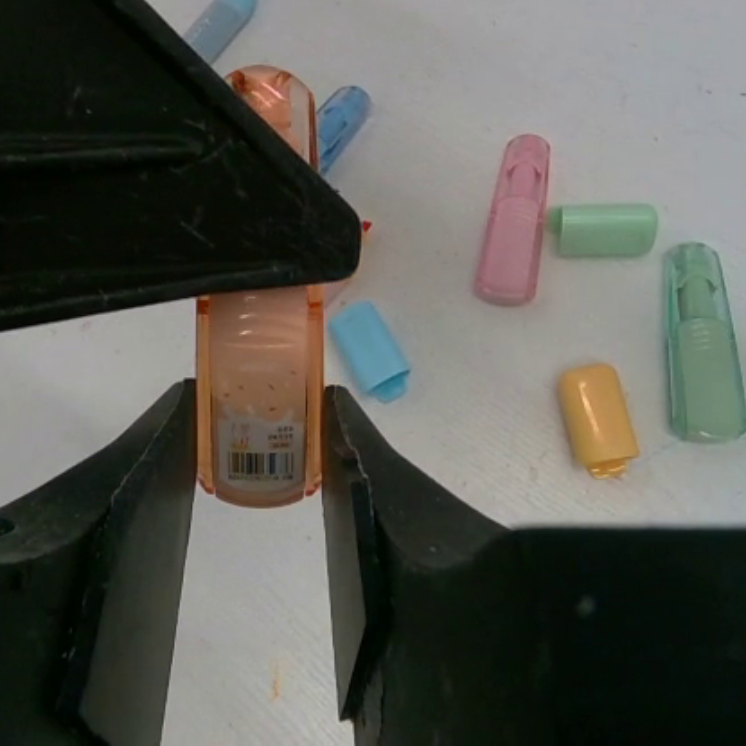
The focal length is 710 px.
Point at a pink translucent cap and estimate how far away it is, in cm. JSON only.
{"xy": [513, 243], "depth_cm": 31.8}
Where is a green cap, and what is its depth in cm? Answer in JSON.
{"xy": [588, 229], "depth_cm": 30.6}
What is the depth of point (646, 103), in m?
0.337
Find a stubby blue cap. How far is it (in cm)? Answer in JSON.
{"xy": [376, 364], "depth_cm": 31.1}
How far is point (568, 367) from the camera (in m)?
0.307
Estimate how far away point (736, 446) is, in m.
0.281
